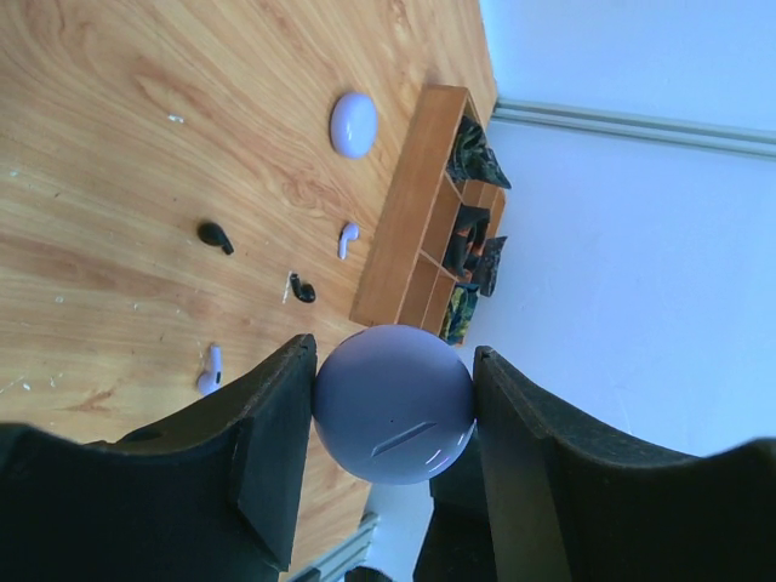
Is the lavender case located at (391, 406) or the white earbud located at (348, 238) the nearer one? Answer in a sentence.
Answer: The lavender case is nearer.
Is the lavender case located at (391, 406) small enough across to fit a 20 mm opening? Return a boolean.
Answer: false
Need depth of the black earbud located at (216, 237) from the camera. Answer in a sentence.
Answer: I'd say 277 mm.
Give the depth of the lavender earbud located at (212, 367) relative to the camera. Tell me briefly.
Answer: Looks like 309 mm.
